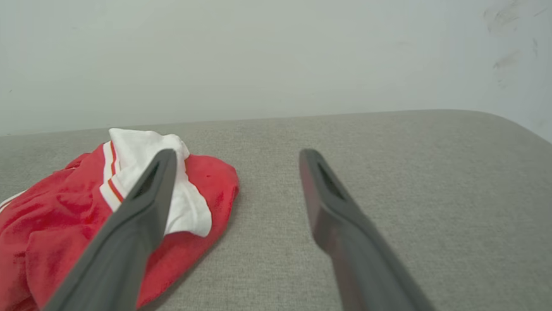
[request] Of the point at <367, 291> and the point at <425, 225>, which is a longer way from the camera?
[reply] the point at <425, 225>
[request] From the camera, how far is the point at <150, 300>? Measure in cm.
[reply] 20.9 centimeters
[request] If you measured straight from the white sleeve at <133, 147> to the point at <300, 306> with a ruler, what would you get? Measure in cm.
[reply] 20.1 centimeters
[request] What distance separates the point at <117, 95> from the point at <525, 77>? Measure in cm.
[reply] 84.9 centimeters
[request] What is the distance between the camera and the point at <300, 306>? Measure in cm.
[reply] 22.4 centimeters
[request] Of the white sleeve at <133, 147> and the point at <148, 294>, which lies nearer to the camera?
[reply] the point at <148, 294>
[request] Please report the distance between the lens and the point at <525, 77>. Measure in cm.
[reply] 66.1 centimeters
[request] Straight-line distance, the point at <367, 291> to the point at <150, 300>? Measure in cm.
[reply] 19.3 centimeters
